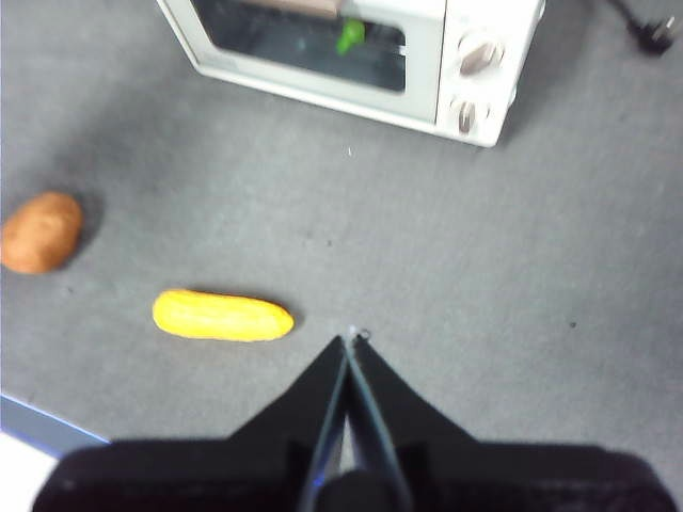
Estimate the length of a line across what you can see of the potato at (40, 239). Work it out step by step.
Physical size ~ 8.4 cm
Endpoints: (39, 272), (43, 193)
Size in the image = sqrt((43 - 39)**2 + (272 - 193)**2) = 79 px
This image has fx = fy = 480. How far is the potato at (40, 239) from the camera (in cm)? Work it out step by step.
Distance from the camera = focal length * physical size / size in the image = 480 * 8.4 / 79 = 51.0 cm
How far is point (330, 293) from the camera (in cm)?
48.6
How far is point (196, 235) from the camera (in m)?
0.524
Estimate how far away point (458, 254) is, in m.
0.488
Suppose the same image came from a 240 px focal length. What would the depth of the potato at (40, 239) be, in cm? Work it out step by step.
Distance from the camera = focal length * physical size / size in the image = 240 * 8.4 / 79 = 25.5 cm
